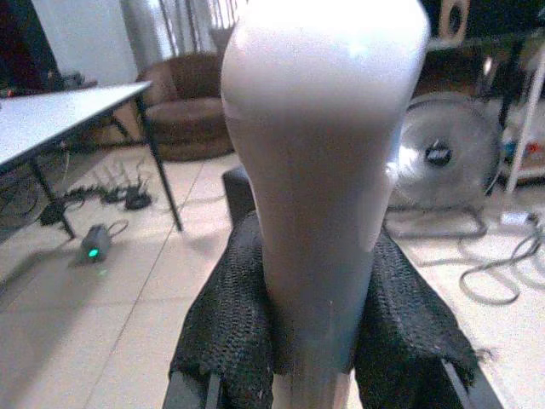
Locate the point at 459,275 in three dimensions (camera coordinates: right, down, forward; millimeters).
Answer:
(570, 218, 1084)

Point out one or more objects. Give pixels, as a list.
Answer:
- thin broom handle [323, 154]

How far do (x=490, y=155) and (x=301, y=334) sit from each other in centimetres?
135.9

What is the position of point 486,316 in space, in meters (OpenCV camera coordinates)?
(0.576, 0.304, 0.952)

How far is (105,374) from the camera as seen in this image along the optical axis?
94.2 centimetres

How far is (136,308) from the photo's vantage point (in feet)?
3.712

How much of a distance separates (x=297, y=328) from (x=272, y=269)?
0.012 metres

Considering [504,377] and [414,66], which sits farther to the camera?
[504,377]

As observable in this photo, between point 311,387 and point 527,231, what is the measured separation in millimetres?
1419

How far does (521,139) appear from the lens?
4.237ft

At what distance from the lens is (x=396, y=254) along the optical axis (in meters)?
0.074

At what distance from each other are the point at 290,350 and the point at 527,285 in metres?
1.223

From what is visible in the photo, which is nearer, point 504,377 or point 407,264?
point 407,264

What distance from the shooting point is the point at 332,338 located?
0.062 metres

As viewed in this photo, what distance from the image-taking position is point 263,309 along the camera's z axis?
6.1cm

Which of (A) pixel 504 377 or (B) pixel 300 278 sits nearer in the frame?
(B) pixel 300 278

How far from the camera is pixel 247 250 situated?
71 millimetres

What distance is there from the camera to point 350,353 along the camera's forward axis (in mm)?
72
